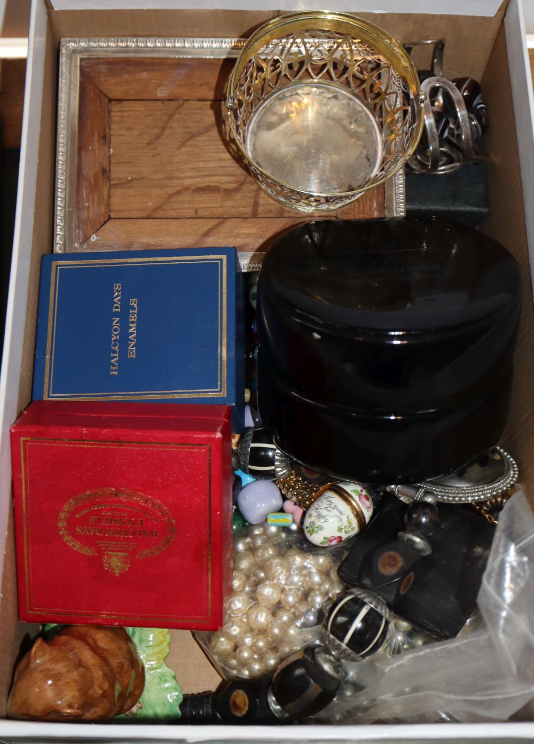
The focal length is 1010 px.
Question: Before I do anything, I need to know how wide the cardboard box at column 123, row 514 is. Tell me briefly.
Answer: Width-wise, the cardboard box at column 123, row 514 comes in at 0.109 m.

Question: Along whichever side is longest, how long is the ceramic figurine at column 77, row 677? Tell me briefly.
Answer: Along its longest axis, the ceramic figurine at column 77, row 677 measures 0.061 m.

Question: How far away does the blue presentation box at column 141, row 328 sit from the point where this was shot? Tell me briefly.
Answer: The blue presentation box at column 141, row 328 lies at roughly 0.489 m from the camera.

